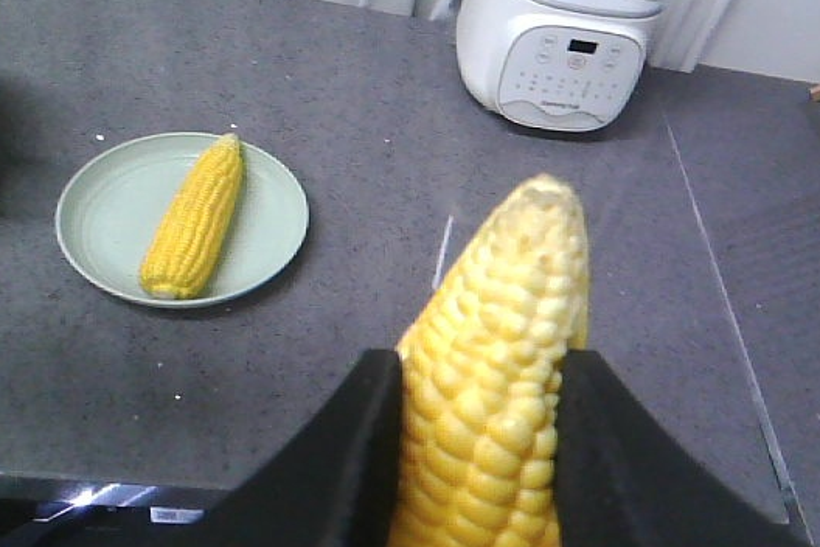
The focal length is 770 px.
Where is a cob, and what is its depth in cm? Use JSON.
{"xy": [184, 254], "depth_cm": 59.3}
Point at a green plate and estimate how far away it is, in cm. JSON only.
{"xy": [115, 201], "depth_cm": 66.3}
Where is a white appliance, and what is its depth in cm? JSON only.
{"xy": [561, 10], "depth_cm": 76.8}
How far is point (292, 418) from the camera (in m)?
0.568
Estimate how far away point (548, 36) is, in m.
0.776
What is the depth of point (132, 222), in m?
0.654
